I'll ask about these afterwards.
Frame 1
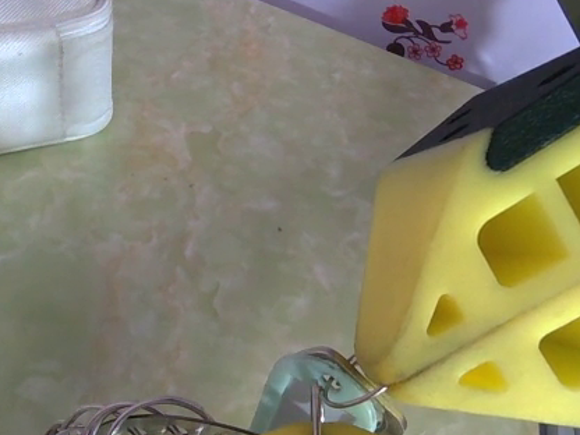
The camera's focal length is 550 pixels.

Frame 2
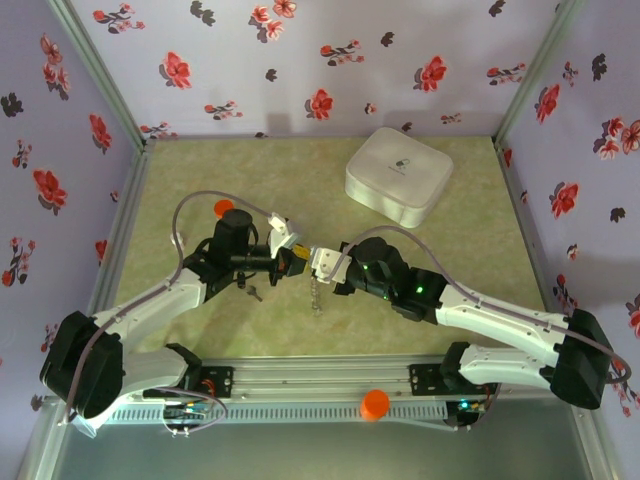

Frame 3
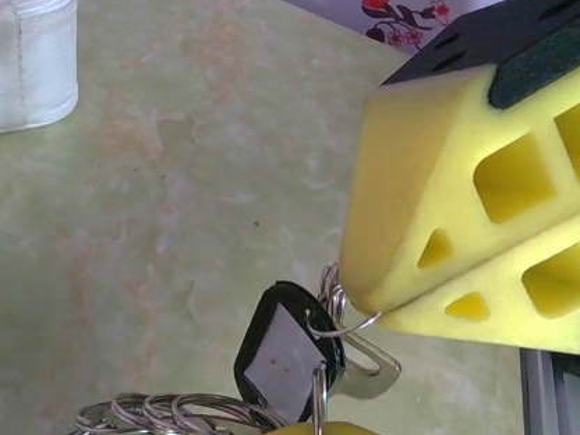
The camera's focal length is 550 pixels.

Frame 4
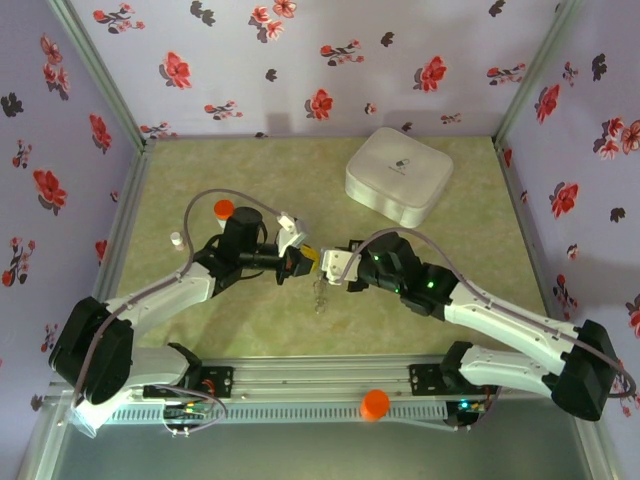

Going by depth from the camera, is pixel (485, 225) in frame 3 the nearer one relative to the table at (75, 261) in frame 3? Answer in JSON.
{"result": true}
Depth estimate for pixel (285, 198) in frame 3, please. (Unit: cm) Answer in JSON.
{"result_cm": 40.1}
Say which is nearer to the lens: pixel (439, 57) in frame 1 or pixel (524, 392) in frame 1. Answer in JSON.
{"result": "pixel (524, 392) in frame 1"}
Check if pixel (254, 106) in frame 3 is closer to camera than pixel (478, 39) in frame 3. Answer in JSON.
{"result": false}
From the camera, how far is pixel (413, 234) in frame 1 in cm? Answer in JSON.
{"result_cm": 8.1}
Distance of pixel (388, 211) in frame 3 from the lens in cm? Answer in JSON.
{"result_cm": 8.4}
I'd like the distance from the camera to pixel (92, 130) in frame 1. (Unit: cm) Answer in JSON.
{"result_cm": 41.1}
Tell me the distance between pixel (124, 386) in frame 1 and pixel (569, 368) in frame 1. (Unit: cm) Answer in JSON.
{"result_cm": 25.0}
